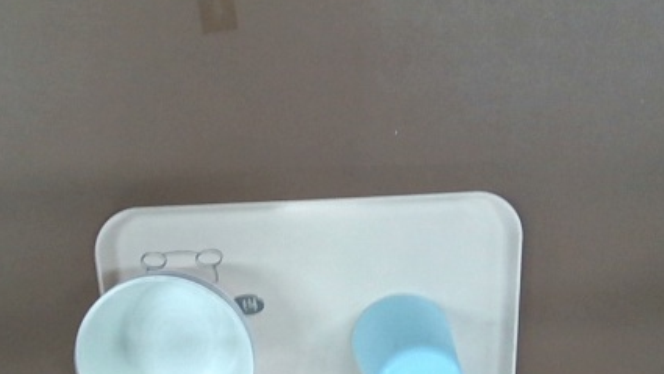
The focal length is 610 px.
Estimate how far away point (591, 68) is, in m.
0.408
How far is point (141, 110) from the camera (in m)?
0.415
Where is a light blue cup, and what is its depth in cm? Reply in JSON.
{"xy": [400, 340], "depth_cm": 39.1}
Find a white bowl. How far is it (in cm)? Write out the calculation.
Location: (164, 348)
Edges: (75, 357), (253, 357)
Apparent span = 253 - 75 = 178 px
Physical span ≈ 11.9 cm
Distance = focal length × physical span / apparent span = 610 × 11.9 / 178 = 40.8 cm
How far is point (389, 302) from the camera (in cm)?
44.4
